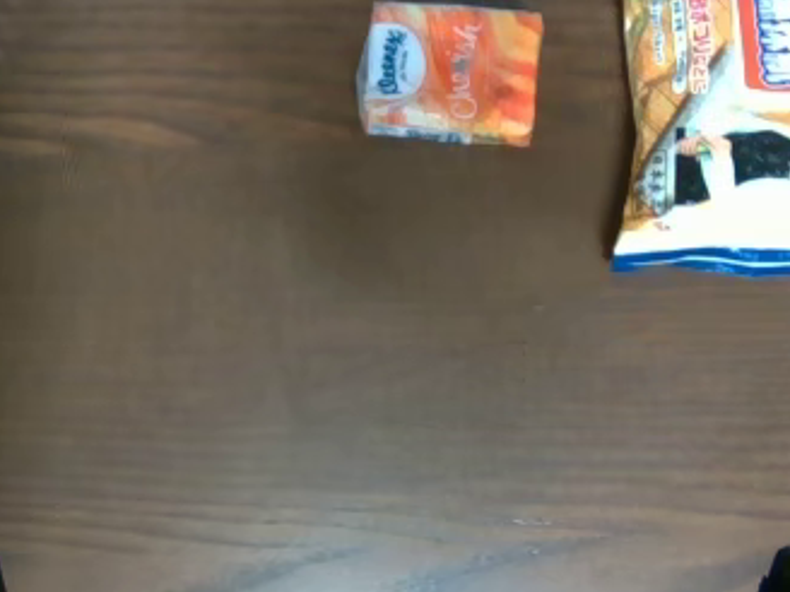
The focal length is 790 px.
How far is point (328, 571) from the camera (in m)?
0.333
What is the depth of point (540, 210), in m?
0.346
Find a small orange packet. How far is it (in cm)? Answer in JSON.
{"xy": [451, 54], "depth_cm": 32.8}
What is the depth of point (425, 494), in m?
0.334
